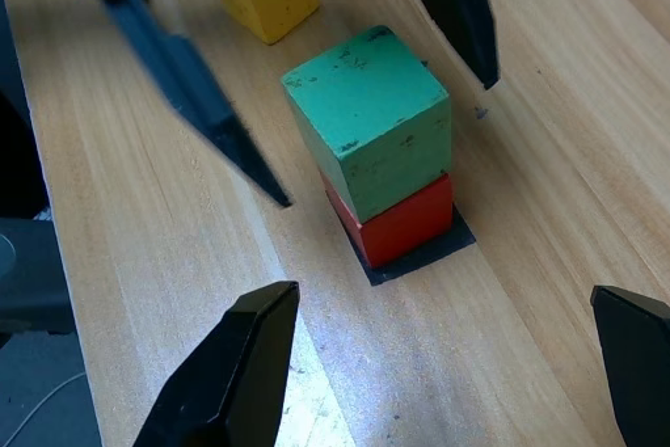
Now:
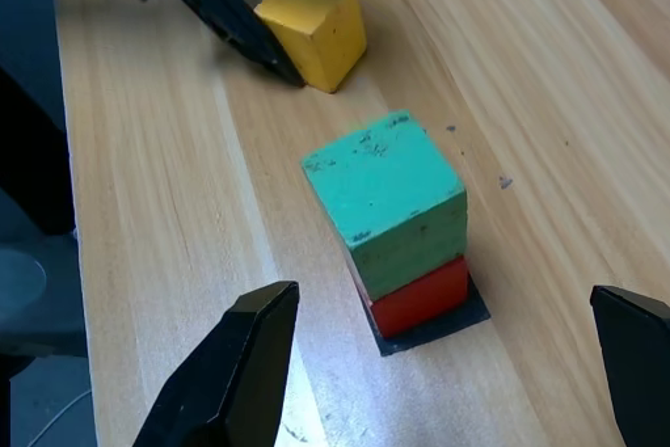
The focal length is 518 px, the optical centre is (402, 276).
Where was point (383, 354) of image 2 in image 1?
[373, 284]
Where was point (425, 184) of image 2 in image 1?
[408, 96]
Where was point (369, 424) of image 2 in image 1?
[364, 350]
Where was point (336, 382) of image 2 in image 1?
[328, 313]
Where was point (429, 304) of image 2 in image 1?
[415, 230]
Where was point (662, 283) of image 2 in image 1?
[639, 197]
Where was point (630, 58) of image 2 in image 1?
out of view
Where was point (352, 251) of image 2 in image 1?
[341, 161]
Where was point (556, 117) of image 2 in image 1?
[527, 47]
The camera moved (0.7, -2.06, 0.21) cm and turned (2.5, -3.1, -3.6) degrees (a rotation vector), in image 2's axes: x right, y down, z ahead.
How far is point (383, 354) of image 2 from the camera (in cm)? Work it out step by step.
Match in image 1: (373, 284)
Lens distortion: small
Corrected for the turn = (373, 284) rotated by (-2.5, 3.1, 3.6) degrees = (400, 306)
Shift in y = 306 - 354 = -48 px
Pixels from centre = 306 - 276 = 30 px
Depth = (focal length · move down - pixels from centre · move ahead) / shift = (518 · (-2.06) - 30 · 0.21) / (-48) = (-1067.08 - 6.3) / (-48) = -1073.38 / (-48) = 22.4 cm
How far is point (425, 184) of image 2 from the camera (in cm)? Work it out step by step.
Match in image 1: (408, 96)
Lens distortion: small
Corrected for the turn = (408, 96) rotated by (-2.5, 3.1, 3.6) degrees = (446, 122)
Shift in y = 122 - 184 = -62 px
Pixels from centre = 122 - 276 = -154 px
Depth = (focal length · move down - pixels from centre · move ahead) / shift = (518 · (-2.06) - (-154) · 0.21) / (-62) = (-1067.08 - (-32.34)) / (-62) = -1034.74 / (-62) = 16.7 cm
